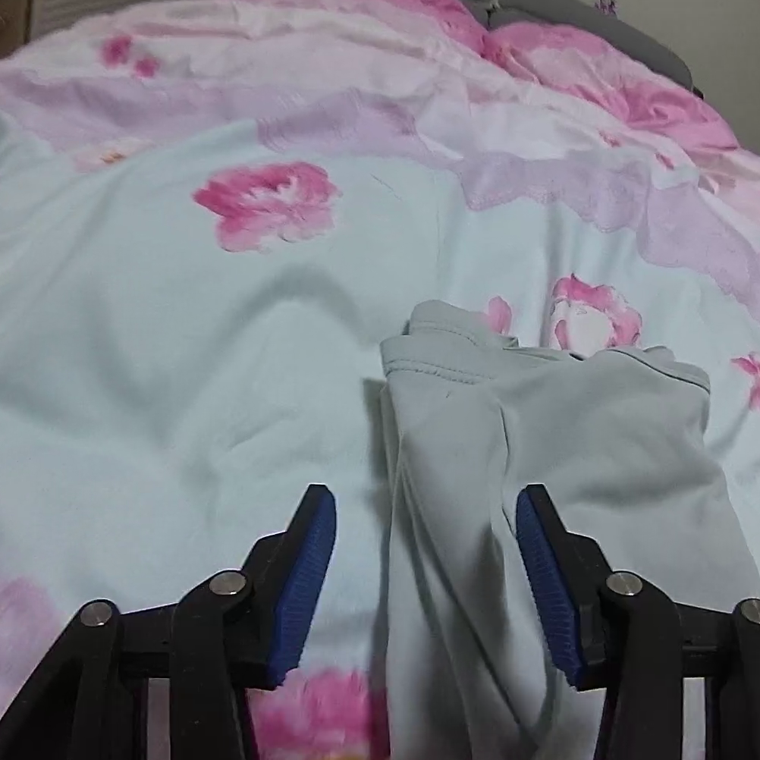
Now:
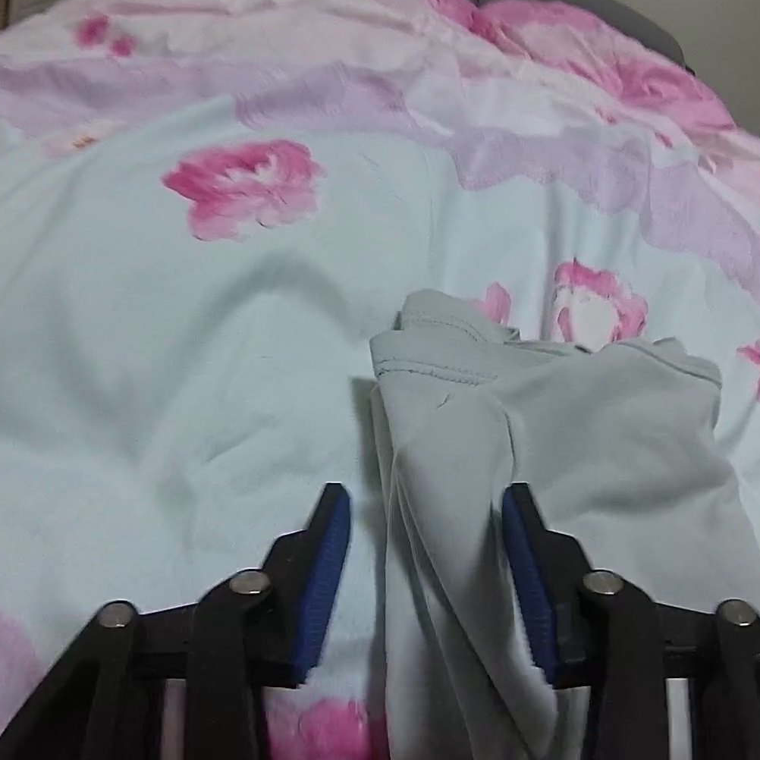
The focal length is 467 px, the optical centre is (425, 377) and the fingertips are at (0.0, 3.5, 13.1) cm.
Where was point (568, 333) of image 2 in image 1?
[564, 342]
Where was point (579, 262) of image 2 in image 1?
[576, 278]
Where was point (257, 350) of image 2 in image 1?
[278, 351]
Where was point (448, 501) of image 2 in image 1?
[449, 487]
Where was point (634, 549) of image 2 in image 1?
[624, 540]
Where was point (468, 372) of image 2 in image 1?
[469, 373]
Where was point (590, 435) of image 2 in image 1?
[581, 432]
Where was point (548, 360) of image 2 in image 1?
[544, 364]
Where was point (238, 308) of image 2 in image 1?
[261, 313]
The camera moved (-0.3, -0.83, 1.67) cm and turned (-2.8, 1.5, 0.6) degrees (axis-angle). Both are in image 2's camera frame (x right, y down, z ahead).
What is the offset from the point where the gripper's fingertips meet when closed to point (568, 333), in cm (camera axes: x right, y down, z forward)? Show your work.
Match in image 1: (564, 342)
Lens distortion: small
Without the rotation = (564, 342) rotated by (2.8, -1.5, -0.6) degrees = (551, 318)
Disparity in x = 551 - 568 = -17 px
Pixels from centre = 551 - 425 = 126 px
Depth = (focal length * move right - pixels from centre * move ahead) / disparity = (467 * (-0.3) - 126 * 1.67) / (-17) = (-140.1 - 210.42) / (-17) = -350.52 / (-17) = 20.6 cm
Right of the camera ~ 6.6 cm
Down from the camera ~ -2.0 cm
From the fingertips = (right, down, depth) - fingertips = (6.6, -2.0, 20.6) - (0.0, 3.5, 13.1) = (6.6, -5.5, 7.5) cm
If I closed now, would that point be between the fingertips? no
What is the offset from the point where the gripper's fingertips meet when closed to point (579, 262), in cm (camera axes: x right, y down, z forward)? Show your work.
Match in image 1: (576, 278)
Lens distortion: small
Without the rotation = (576, 278) rotated by (2.8, -1.5, -0.6) degrees = (563, 253)
Disparity in x = 563 - 579 = -16 px
Pixels from centre = 563 - 425 = 138 px
Depth = (focal length * move right - pixels from centre * move ahead) / disparity = (467 * (-0.3) - 138 * 1.67) / (-16) = (-140.1 - 230.46) / (-16) = -370.56 / (-16) = 23.2 cm
Right of the camera ~ 8.1 cm
Down from the camera ~ -6.0 cm
From the fingertips = (right, down, depth) - fingertips = (8.1, -6.0, 23.2) - (0.0, 3.5, 13.1) = (8.1, -9.5, 10.1) cm
If I closed now, would that point be between the fingertips? no
